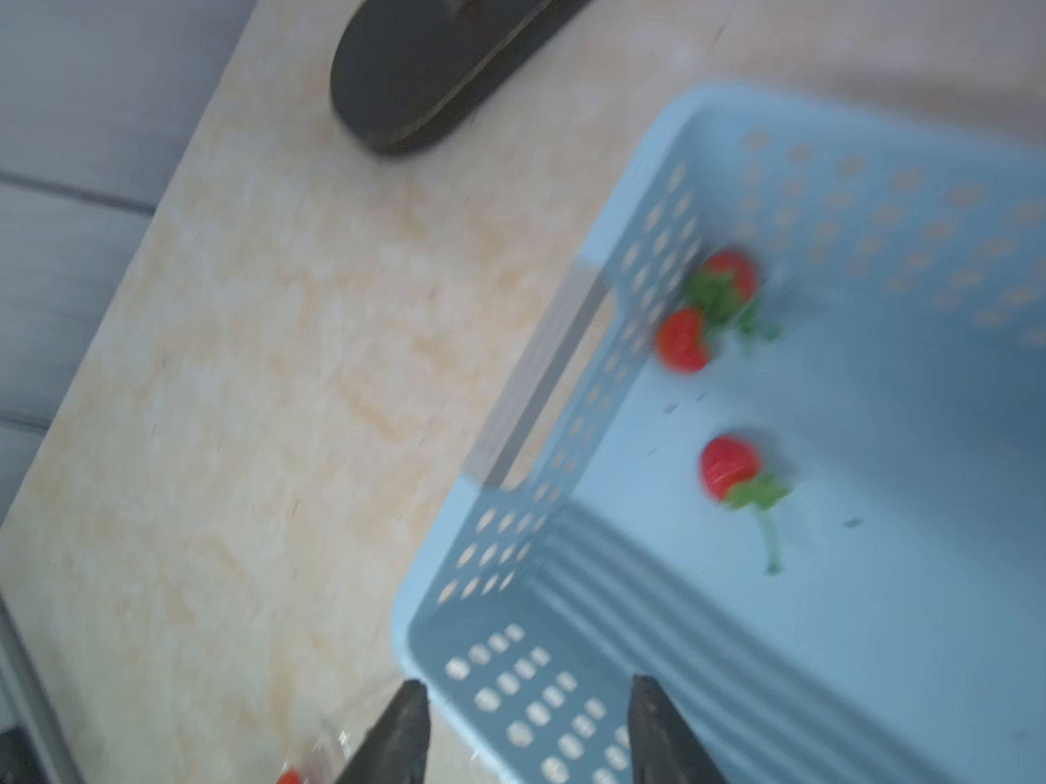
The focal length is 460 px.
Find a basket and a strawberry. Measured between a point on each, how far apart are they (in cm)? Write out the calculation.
Basket: pixel (960, 658), depth ≈ 16.1 cm
Strawberry: pixel (683, 348), depth ≈ 20.3 cm
Difference in the image plane ≈ 13.6 cm
Depth difference = 20.3 − 16.1 = 4.2 cm
Total distance = √(difference in the image plane² + depth difference²) = √(13.6² + 4.2²) = 14.2 cm
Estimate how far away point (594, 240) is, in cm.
15.2
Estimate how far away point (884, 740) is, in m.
0.17
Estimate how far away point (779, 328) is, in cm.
19.8
